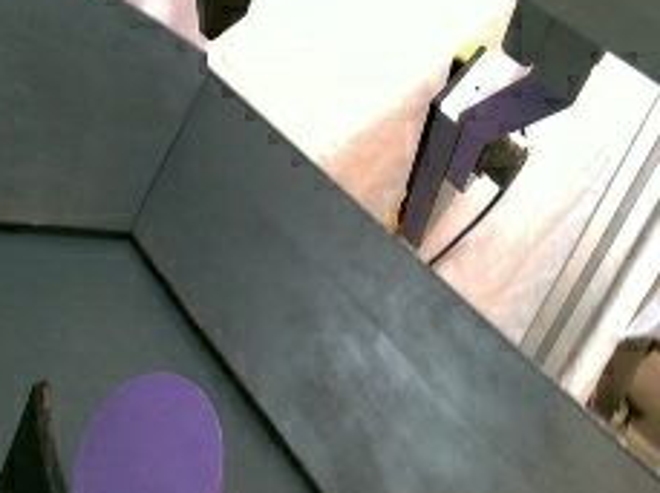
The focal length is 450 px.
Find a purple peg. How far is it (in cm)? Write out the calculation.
Pixel: (148, 480)
Edges: (76, 465), (220, 465)
Size in the image = 220 − 76 = 144 px
Actual size ≈ 4.8 cm
Distance from the camera = focal length × actual size ÷ size in the image = 450 × 4.8 ÷ 144 = 15.0 cm
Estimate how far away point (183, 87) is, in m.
0.576
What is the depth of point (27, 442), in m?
0.183
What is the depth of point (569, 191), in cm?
48.9
